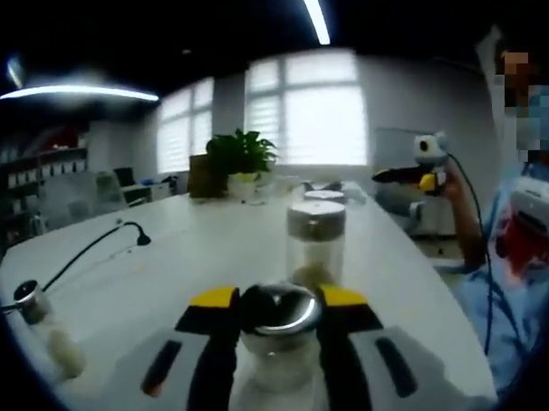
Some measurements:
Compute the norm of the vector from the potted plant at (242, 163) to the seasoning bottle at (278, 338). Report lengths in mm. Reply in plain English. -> Measured point to point, the potted plant at (242, 163) and the seasoning bottle at (278, 338) are 922 millimetres apart.
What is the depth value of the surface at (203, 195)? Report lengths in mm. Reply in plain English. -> The surface at (203, 195) appears at a camera distance of 1028 millimetres.
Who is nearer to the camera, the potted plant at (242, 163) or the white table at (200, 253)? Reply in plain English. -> When the potted plant at (242, 163) and the white table at (200, 253) are compared by distance to the camera, the closer is the white table.
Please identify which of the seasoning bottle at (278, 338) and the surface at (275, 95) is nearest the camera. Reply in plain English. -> When the seasoning bottle at (278, 338) and the surface at (275, 95) are compared by distance to the camera, the closer is the seasoning bottle at (278, 338).
